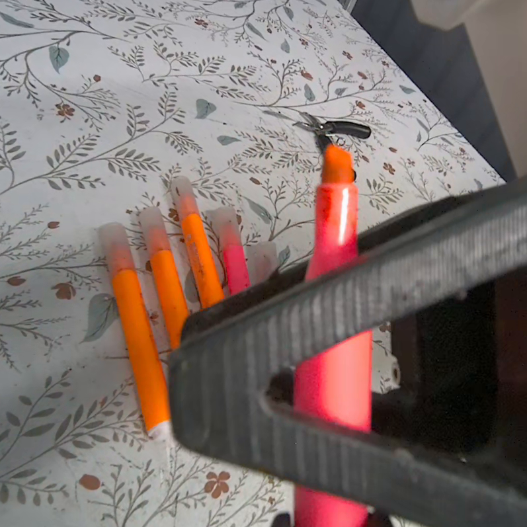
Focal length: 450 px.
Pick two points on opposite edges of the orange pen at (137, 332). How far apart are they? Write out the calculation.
Real span ≈ 13.7 cm
Edge pixels: (111, 223), (164, 440)
Apparent span = sqrt((164 - 111)^2 + (440 - 223)^2) = 223 px
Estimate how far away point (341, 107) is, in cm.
53.3
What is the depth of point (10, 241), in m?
0.264
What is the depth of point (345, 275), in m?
0.072
